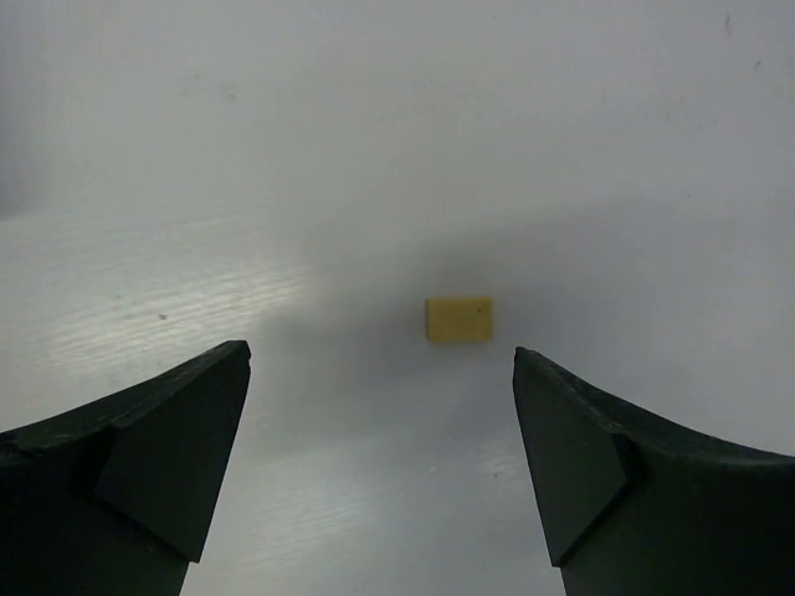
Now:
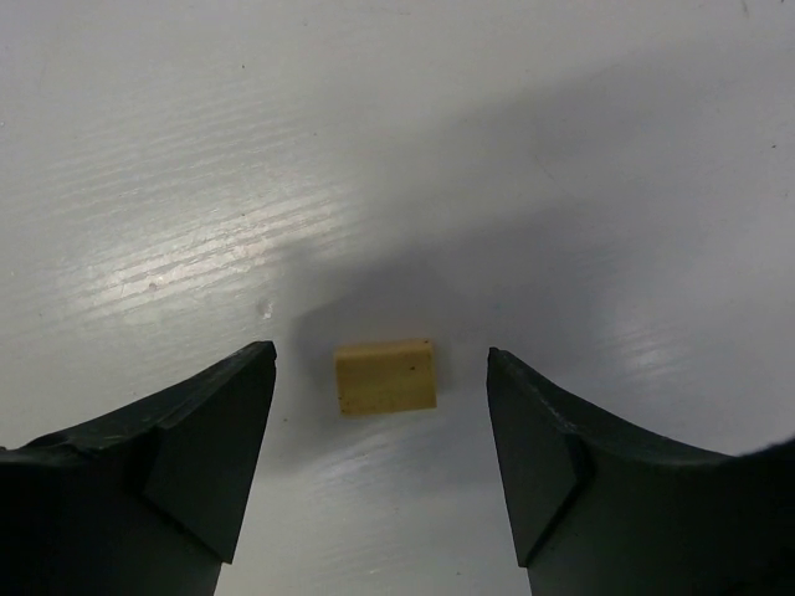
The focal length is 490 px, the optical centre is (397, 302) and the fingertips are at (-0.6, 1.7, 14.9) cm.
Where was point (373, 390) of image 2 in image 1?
[451, 323]
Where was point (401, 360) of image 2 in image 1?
[471, 304]
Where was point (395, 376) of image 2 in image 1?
[467, 315]
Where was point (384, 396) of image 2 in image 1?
[459, 328]
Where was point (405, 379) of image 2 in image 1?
[474, 317]
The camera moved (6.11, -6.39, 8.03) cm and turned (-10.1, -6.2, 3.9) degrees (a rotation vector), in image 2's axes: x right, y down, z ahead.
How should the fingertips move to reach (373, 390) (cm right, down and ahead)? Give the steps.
In image 1: (451, 323)
Lens distortion: small
With the camera's turn undone = (451, 323) rotated by (10.1, 6.2, -3.9) degrees = (505, 230)
Shift in y = 230 - 390 = -160 px
Pixels from centre = 230 - 302 = -72 px
Depth = (focal length * move down - pixels from centre * move ahead) / shift = (490 * (-6.39) - (-72) * 8.03) / (-160) = (-3131.1 - (-578.16)) / (-160) = -2552.94 / (-160) = 16.0 cm
Right of the camera = (x - centre x) * depth / focal length = (373 - 397) * 16.0 / 490 = -0.8 cm
Down from the camera = (y - centre y) * depth / focal length = (390 - 302) * 16.0 / 490 = 2.9 cm
Offset = (right, down, depth) - fingertips = (-0.8, 2.9, 16.0) - (-0.6, 1.7, 14.9) = (-0.2, 1.2, 1.1) cm
Is that point where the fingertips would close? maybe
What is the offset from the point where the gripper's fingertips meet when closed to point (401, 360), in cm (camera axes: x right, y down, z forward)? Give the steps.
In image 1: (471, 304)
Lens distortion: small
With the camera's turn undone = (471, 304) rotated by (10.1, 6.2, -3.9) degrees = (525, 209)
Shift in y = 209 - 360 = -151 px
Pixels from centre = 209 - 302 = -93 px
Depth = (focal length * move down - pixels from centre * move ahead) / shift = (490 * (-6.39) - (-93) * 8.03) / (-151) = (-3131.1 - (-746.79)) / (-151) = -2384.31 / (-151) = 15.8 cm
Right of the camera = (x - centre x) * depth / focal length = (401 - 397) * 15.8 / 490 = 0.1 cm
Down from the camera = (y - centre y) * depth / focal length = (360 - 302) * 15.8 / 490 = 1.9 cm
Offset = (right, down, depth) - fingertips = (0.1, 1.9, 15.8) - (-0.6, 1.7, 14.9) = (0.7, 0.2, 0.9) cm
Is that point where the fingertips would close? yes
